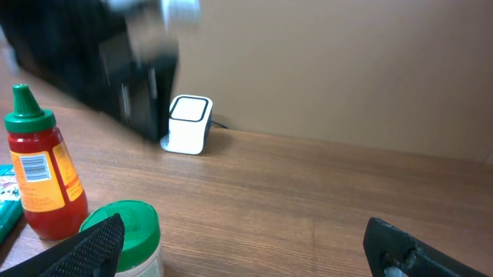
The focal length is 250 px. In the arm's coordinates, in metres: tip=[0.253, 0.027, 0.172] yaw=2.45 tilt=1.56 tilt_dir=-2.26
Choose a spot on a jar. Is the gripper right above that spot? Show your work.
Jar: pixel (141, 258)
Where the gripper would land: below the picture
Error right in the picture: about -0.074 m
Error up in the picture: about 0.070 m
Picture right, in the arm's axes = (cos(yaw), sin(yaw)) = (cos(2.45), sin(2.45)) = (-0.770, 0.638)
Picture up, in the arm's axes = (-sin(yaw), cos(yaw)) = (-0.638, -0.770)
Move = error right * picture right + error up * picture up = -0.074 * (-0.770, 0.638) + 0.070 * (-0.638, -0.770) = (0.012, -0.101) m
New position = tip + move = (0.253, 0.027) + (0.012, -0.101) = (0.265, -0.074) m
Distance to move = sqrt(0.012^2 + (-0.101)^2) = 0.102 m
Lined up (within 0.02 m)? 0.102 >= 0.02, so no
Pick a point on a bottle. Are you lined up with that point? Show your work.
Bottle: pixel (54, 200)
Where the gripper would land: below the picture
Error right in the picture: about -0.200 m
Error up in the picture: about 0.144 m
Picture right, in the arm's axes = (cos(yaw), sin(yaw)) = (cos(2.45), sin(2.45)) = (-0.770, 0.638)
Picture up, in the arm's axes = (-sin(yaw), cos(yaw)) = (-0.638, -0.770)
Move = error right * picture right + error up * picture up = -0.200 * (-0.770, 0.638) + 0.144 * (-0.638, -0.770) = (0.062, -0.238) m
New position = tip + move = (0.253, 0.027) + (0.062, -0.238) = (0.315, -0.211) m
Distance to move = sqrt(0.062^2 + (-0.238)^2) = 0.246 m
Lined up (within 0.02 m)? 0.246 >= 0.02, so no
